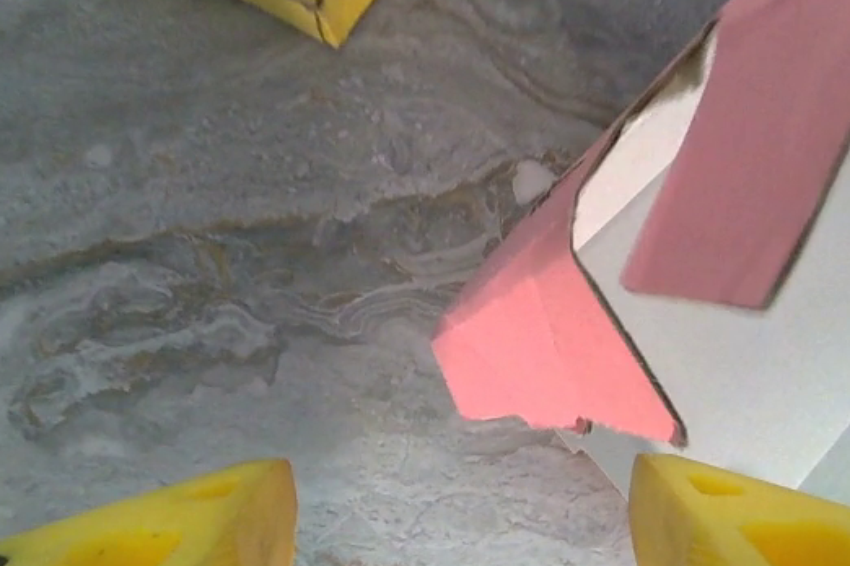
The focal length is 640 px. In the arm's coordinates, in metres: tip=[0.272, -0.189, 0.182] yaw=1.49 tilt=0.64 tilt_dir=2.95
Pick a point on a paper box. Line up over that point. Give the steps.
Paper box: at (679, 332)
Going straight down, the gripper lands at: (428, 418)
Offset right in the picture ≈ 0.097 m
Offset up in the picture ≈ 0.033 m
Picture right, in the arm's axes = (cos(yaw), sin(yaw)) = (cos(1.49), sin(1.49)) = (0.081, 0.997)
Picture up, in the arm's axes = (-sin(yaw), cos(yaw)) = (-0.997, 0.081)
Move = offset right · picture right + offset up · picture up = 0.097 · (0.081, 0.997) + 0.033 · (-0.997, 0.081) = (-0.025, 0.099) m
Target = tip + move = (0.272, -0.189) + (-0.025, 0.099) = (0.247, -0.090) m
Distance to move = √((-0.025)² + 0.099²) = 0.102 m
Lined up before moving (within 0.02 m)? 0.102 ≥ 0.02, so no
